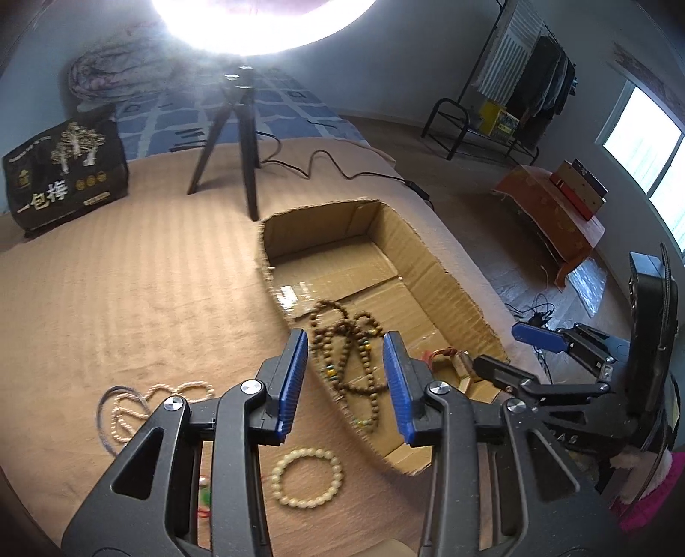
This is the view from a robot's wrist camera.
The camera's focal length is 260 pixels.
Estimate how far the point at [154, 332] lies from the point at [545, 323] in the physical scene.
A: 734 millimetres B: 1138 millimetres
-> B
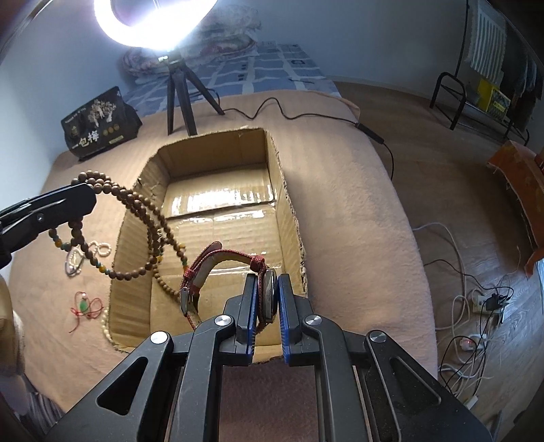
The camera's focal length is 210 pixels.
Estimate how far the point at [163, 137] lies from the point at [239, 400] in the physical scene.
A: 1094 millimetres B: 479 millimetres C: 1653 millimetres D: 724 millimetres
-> B
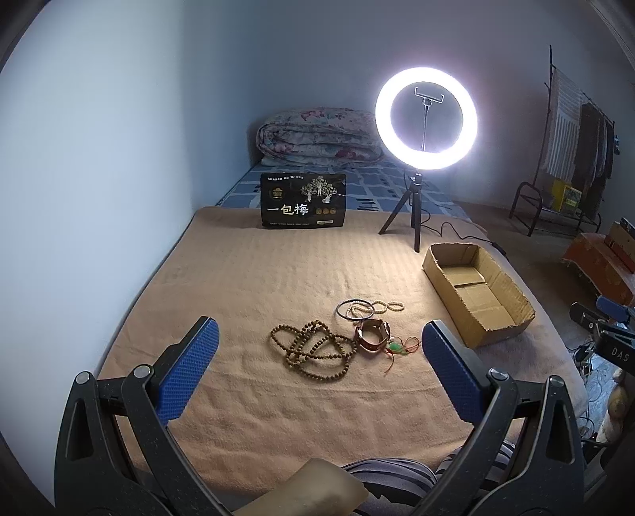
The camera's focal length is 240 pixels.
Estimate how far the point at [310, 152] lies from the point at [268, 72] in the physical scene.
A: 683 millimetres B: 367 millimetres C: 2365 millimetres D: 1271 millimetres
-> A
